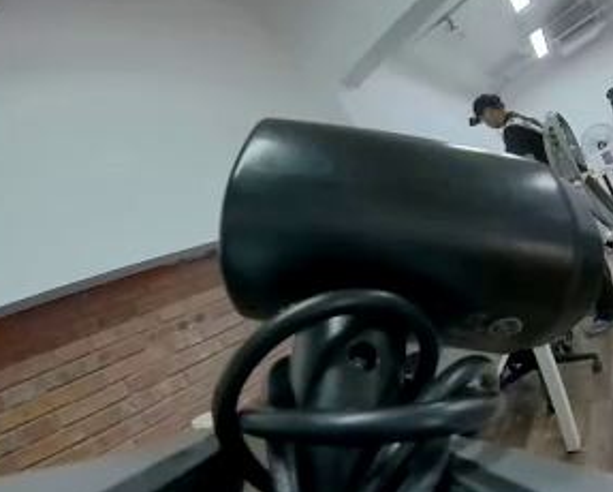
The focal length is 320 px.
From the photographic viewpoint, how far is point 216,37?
1.720 m

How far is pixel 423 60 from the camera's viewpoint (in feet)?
11.769

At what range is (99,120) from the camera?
1.080 metres

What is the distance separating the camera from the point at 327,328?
0.094m

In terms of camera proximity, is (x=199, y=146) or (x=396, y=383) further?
(x=199, y=146)

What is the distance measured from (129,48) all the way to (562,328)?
1.822 m

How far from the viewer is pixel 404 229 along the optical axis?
94 mm

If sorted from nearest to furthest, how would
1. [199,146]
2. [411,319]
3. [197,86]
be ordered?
[411,319] → [199,146] → [197,86]

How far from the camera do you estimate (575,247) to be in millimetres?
90

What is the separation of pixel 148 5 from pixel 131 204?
1.357 m

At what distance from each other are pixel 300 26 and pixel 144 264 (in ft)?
6.012

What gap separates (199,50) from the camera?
1.581 meters

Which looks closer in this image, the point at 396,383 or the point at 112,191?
the point at 396,383

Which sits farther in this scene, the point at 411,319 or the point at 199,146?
the point at 199,146

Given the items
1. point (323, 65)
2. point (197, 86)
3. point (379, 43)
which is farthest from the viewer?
point (323, 65)

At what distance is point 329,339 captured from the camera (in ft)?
0.304

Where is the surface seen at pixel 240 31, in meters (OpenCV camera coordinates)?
(-0.432, -1.405, 1.893)

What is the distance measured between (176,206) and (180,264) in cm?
22.2

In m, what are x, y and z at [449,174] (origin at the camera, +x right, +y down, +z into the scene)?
(0.046, -0.024, 0.098)

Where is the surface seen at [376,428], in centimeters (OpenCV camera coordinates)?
(1.7, 4.5, 7.1)

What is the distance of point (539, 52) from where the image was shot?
3.860 meters

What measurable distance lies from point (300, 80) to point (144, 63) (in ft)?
3.294

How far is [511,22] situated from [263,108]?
405.1cm
